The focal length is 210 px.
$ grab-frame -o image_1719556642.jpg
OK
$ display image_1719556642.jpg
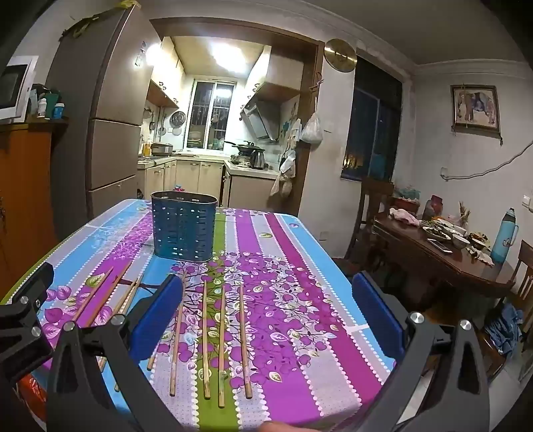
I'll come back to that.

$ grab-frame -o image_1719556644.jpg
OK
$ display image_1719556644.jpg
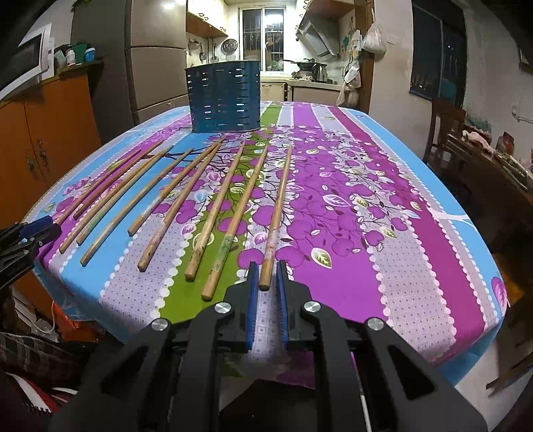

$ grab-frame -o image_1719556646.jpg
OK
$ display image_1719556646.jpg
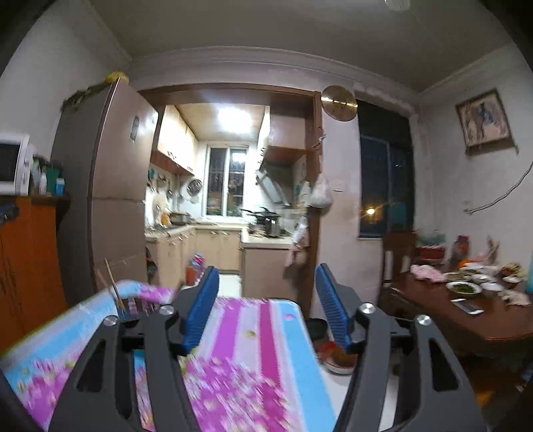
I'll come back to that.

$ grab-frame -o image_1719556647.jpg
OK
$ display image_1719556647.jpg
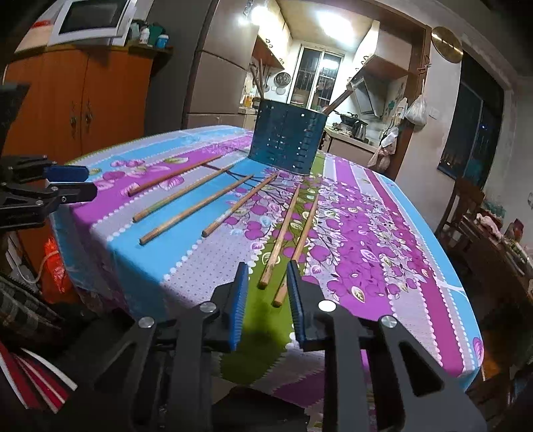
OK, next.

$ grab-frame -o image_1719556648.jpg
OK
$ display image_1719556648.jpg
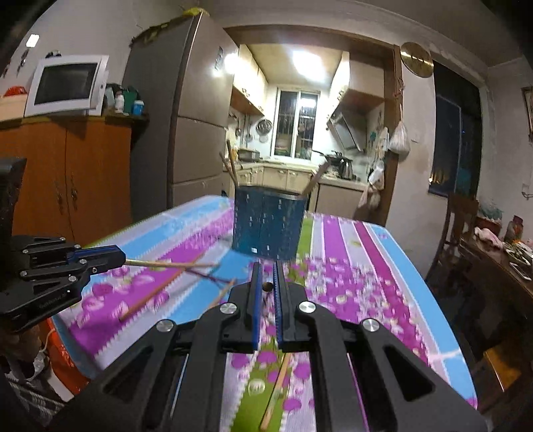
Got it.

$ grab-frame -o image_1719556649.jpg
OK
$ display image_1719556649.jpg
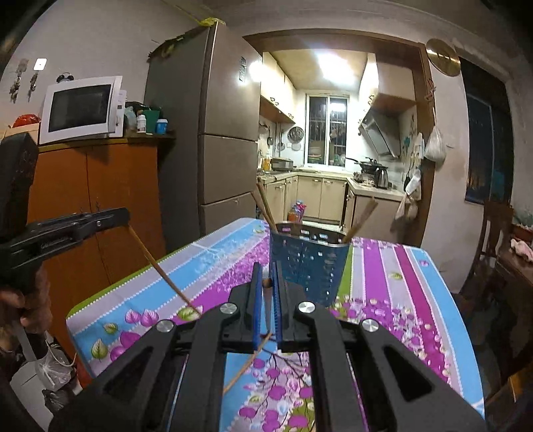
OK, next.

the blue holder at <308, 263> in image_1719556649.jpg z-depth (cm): 35
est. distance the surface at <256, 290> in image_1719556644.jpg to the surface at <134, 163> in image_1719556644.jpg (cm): 31
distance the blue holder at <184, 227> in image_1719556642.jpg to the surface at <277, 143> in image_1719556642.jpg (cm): 221
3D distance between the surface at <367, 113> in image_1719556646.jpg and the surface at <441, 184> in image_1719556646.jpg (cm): 107
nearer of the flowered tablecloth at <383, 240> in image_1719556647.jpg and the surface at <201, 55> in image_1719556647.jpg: flowered tablecloth at <383, 240> in image_1719556647.jpg
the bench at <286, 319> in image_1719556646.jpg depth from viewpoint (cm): 62
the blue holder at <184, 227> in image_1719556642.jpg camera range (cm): 41
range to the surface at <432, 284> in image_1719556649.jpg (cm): 40
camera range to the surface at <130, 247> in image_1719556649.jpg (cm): 82
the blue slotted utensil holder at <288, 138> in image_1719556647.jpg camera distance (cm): 40
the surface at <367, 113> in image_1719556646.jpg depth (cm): 167
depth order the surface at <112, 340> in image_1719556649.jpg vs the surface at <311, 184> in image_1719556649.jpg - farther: surface at <311, 184> in image_1719556649.jpg
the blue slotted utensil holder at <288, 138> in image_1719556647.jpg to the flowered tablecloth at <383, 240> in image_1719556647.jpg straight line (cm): 27
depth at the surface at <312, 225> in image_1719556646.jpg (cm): 159
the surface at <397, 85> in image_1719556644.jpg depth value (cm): 108
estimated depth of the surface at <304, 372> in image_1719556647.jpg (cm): 12
